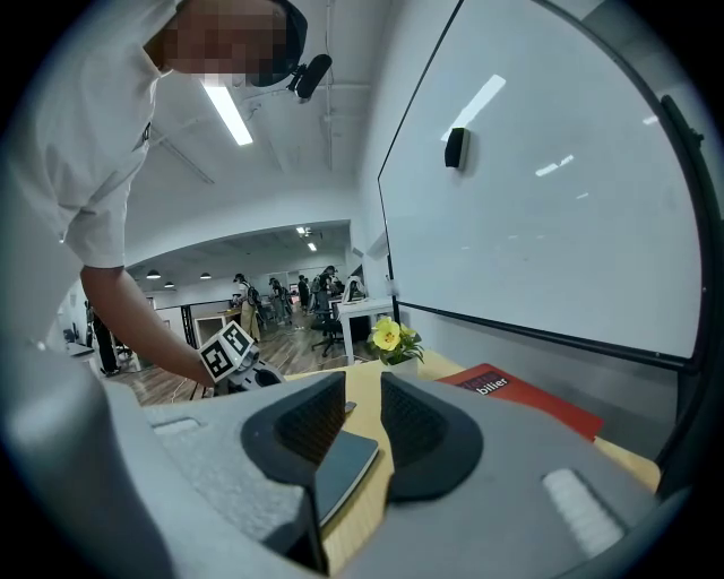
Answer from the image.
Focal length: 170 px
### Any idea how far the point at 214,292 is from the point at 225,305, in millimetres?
1076 mm

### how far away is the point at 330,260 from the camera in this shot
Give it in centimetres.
459.8 cm

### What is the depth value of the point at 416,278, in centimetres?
80.7 cm

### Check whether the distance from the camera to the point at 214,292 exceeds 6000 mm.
No

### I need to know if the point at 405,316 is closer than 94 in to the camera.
Yes

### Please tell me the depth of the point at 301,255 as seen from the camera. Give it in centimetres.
444.3 cm

